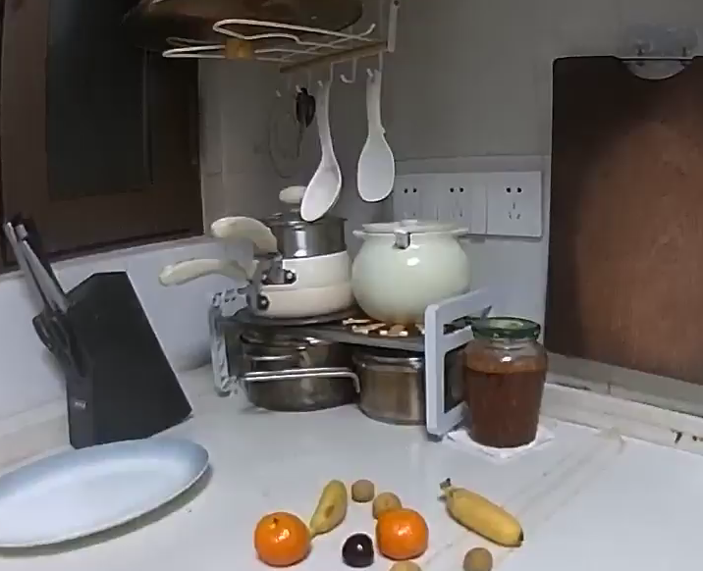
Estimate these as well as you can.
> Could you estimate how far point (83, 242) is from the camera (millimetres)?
Approximately 890 millimetres.
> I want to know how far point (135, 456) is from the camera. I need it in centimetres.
Approximately 69.7 centimetres.
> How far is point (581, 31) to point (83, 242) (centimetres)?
Approximately 76.5 centimetres.
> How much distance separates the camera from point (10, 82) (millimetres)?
Approximately 774 millimetres.
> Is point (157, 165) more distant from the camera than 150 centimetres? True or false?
False.
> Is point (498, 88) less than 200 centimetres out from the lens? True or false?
True.
